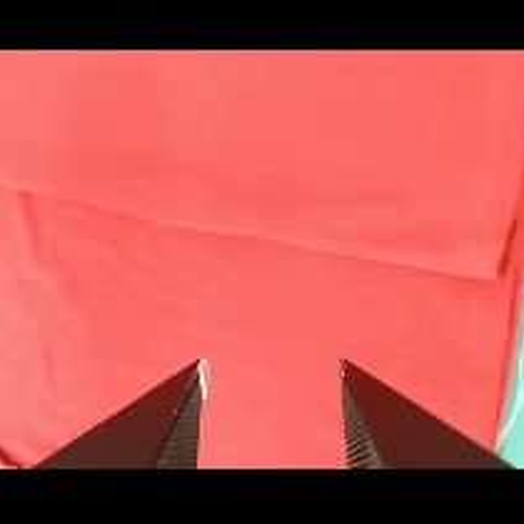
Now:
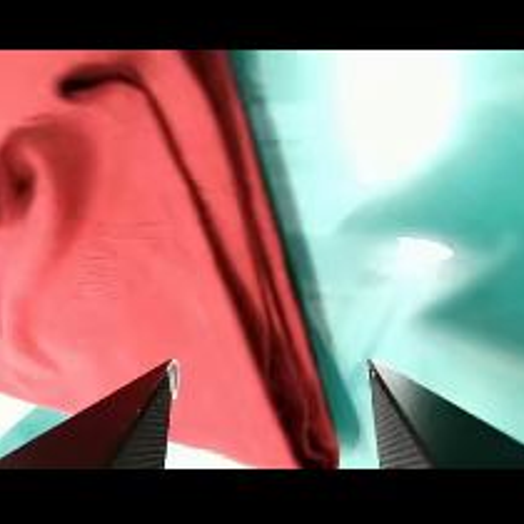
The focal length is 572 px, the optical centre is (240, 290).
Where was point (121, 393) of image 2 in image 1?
on the gripper
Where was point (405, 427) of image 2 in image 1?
on the gripper
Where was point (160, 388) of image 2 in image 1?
on the gripper
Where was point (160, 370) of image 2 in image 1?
on the gripper
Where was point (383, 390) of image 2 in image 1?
on the gripper
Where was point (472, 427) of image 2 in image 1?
on the gripper
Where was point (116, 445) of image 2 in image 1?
on the gripper
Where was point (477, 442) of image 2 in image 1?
on the gripper
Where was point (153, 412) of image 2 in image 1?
on the gripper
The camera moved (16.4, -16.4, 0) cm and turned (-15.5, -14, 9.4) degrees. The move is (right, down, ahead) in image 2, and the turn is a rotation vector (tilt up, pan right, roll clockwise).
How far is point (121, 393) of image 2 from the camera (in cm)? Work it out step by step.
Same point in image 1: it moves with the camera, so can't triangulate
Depth: about 14.0 cm
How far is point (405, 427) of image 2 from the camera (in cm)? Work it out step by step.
Same point in image 1: it moves with the camera, so can't triangulate
Depth: about 14.2 cm
